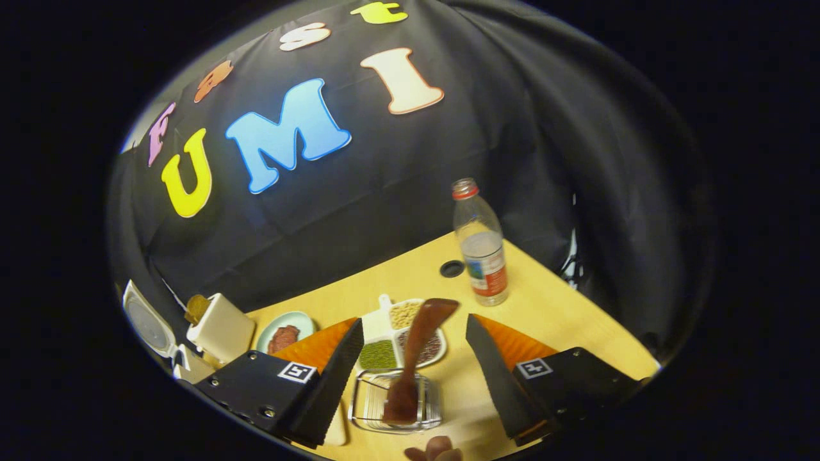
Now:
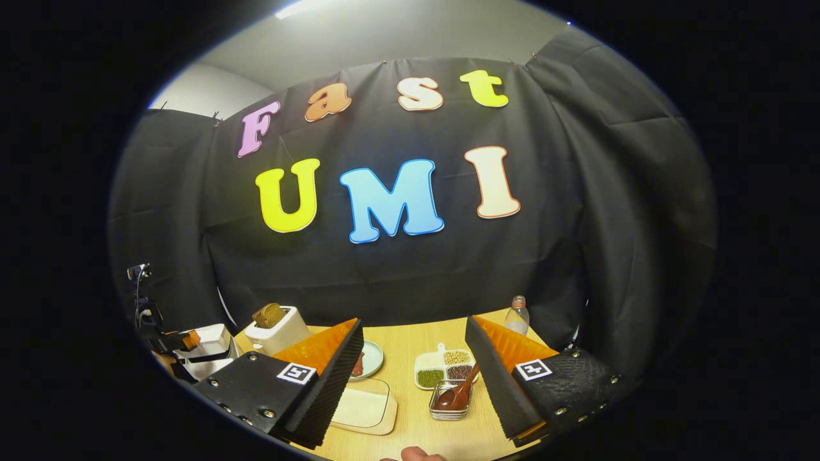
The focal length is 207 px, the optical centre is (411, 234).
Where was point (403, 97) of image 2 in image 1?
[285, 43]
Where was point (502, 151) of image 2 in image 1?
[405, 50]
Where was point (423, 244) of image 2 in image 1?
[332, 167]
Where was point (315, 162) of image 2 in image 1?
[202, 132]
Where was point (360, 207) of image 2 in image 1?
[250, 153]
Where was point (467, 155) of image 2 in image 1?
[364, 62]
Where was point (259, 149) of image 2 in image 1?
[161, 149]
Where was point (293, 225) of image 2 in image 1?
[197, 202]
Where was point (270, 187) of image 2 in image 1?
[172, 177]
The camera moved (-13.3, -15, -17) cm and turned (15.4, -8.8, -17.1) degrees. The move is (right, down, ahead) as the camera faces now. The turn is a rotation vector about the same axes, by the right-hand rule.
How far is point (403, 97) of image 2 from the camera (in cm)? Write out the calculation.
Same point in image 1: (285, 43)
Lens distortion: too large to triangulate
Estimated depth ≈ 72.9 cm
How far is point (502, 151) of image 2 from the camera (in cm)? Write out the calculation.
Same point in image 1: (405, 50)
Lens distortion: too large to triangulate
Estimated depth ≈ 72.9 cm
